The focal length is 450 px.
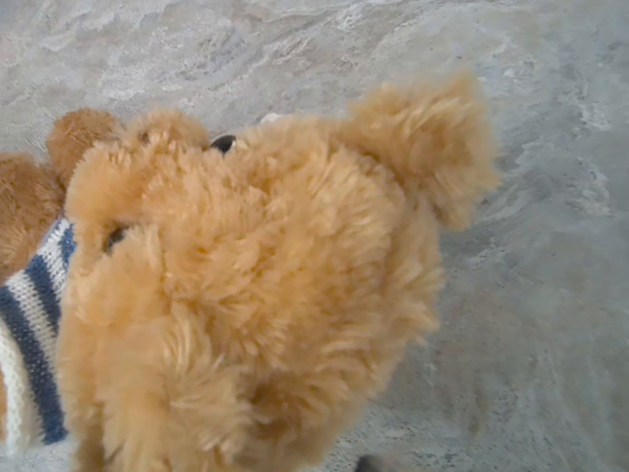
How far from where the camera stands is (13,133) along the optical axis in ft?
1.148

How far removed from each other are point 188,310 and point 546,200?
9.82 inches

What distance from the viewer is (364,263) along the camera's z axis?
12.2 cm

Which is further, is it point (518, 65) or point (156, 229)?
point (518, 65)

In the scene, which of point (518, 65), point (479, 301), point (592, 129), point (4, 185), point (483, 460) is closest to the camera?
point (4, 185)

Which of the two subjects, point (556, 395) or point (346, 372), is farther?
point (556, 395)

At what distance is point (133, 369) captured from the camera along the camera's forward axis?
96 mm

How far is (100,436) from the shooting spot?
0.097m

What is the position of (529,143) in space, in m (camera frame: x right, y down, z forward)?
(0.115, -0.050, 0.317)

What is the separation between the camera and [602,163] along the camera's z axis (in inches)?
12.20

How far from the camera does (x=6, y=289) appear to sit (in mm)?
139

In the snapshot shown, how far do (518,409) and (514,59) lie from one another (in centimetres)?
20.3

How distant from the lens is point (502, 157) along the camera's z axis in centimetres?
31.5

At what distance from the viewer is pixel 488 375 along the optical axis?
26.5cm

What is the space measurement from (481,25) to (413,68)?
0.051 metres

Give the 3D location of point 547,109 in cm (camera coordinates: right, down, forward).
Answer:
(12.7, -7.1, 32.6)

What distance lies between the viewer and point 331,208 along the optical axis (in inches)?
4.73

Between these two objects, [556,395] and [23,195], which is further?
[556,395]

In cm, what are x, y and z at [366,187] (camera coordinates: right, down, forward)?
(1.1, -1.1, 12.4)

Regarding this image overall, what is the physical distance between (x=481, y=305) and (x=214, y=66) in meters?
0.245

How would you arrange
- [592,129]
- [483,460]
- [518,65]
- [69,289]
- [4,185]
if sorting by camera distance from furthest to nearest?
[518,65] > [592,129] > [483,460] > [4,185] > [69,289]

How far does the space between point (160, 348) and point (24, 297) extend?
78 millimetres

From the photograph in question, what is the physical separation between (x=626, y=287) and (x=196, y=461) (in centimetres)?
25.1
